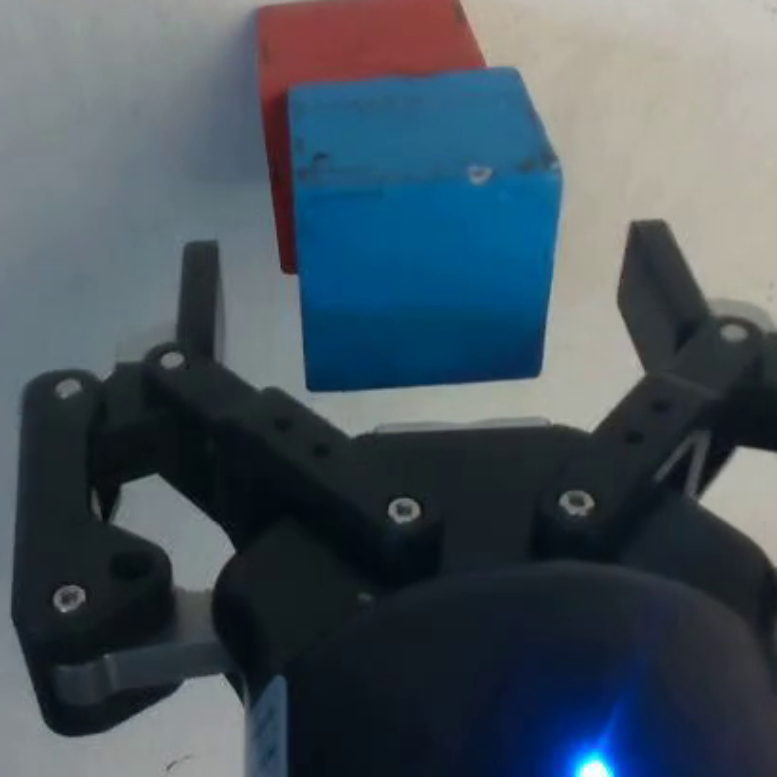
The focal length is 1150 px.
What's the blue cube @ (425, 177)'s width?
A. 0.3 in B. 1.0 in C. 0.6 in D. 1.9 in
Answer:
D.
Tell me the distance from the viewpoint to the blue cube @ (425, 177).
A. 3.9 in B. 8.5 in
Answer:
B.
